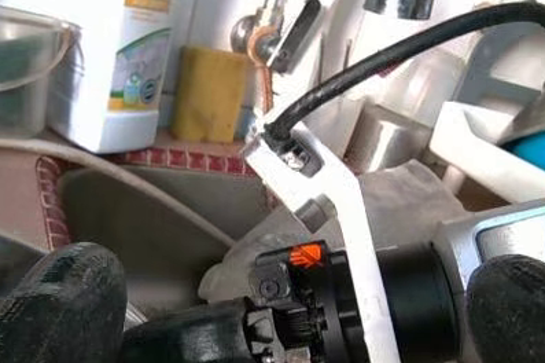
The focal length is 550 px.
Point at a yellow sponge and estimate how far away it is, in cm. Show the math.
Pixel: (210, 88)
Endpoints: (203, 141), (216, 50)
Span in the image = √((216 − 203)² + (141 − 50)²) = 92 px
Real span ≈ 9.0 cm
Depth = focal length × real span / span in the image = 550 × 9.0 / 92 = 53.8 cm
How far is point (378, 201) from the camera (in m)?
0.53
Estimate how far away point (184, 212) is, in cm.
51.0
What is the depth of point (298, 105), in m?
0.18
